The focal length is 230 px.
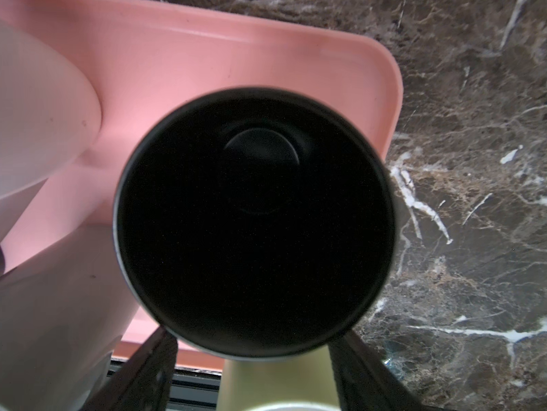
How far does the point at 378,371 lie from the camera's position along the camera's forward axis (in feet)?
0.230

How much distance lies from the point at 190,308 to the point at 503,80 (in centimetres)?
22.1

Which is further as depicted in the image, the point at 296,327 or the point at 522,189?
the point at 522,189

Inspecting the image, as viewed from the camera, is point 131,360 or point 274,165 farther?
point 274,165

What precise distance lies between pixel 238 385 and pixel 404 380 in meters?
0.229

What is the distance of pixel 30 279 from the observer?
0.376 ft

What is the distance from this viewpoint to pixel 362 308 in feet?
0.269

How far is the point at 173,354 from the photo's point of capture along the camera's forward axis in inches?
3.52

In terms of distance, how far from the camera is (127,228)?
0.230 feet

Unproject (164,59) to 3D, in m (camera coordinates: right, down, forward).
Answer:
(-0.068, -0.085, 0.137)

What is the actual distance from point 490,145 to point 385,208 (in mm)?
160

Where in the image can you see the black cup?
(255, 220)

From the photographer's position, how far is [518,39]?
0.495 ft

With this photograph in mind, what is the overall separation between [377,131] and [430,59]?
0.162 ft

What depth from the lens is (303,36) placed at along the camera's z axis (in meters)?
0.132

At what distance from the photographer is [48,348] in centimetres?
9.7

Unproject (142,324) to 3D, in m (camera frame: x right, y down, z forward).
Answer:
(-0.125, 0.106, 0.209)

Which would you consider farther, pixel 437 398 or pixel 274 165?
pixel 437 398
